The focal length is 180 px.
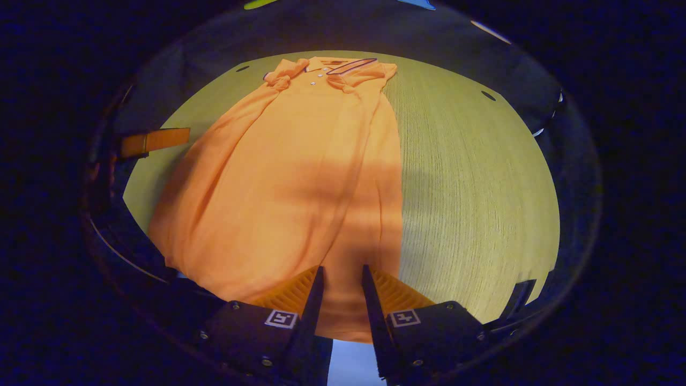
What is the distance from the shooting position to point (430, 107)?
0.224 m

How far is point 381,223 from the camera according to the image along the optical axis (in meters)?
0.156

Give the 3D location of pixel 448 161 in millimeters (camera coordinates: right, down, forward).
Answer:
(131, -51, 183)

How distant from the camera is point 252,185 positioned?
0.169 meters

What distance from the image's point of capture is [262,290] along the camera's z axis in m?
0.126

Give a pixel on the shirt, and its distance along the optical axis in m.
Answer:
(289, 161), 0.180 m

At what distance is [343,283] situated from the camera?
0.446ft

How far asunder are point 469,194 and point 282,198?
0.698 feet

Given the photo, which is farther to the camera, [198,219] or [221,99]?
[221,99]

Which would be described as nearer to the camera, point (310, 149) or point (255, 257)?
point (255, 257)

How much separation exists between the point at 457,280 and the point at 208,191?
30.9 cm

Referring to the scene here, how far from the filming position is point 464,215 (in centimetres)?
15.6

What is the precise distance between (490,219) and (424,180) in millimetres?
108

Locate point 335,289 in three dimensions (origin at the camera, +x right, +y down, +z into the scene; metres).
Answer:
(-0.007, 0.094, 0.134)

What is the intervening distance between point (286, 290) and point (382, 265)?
86 mm

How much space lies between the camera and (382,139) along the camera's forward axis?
19.0 cm

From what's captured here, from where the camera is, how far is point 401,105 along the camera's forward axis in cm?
22.2

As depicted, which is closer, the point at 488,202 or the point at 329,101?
the point at 488,202
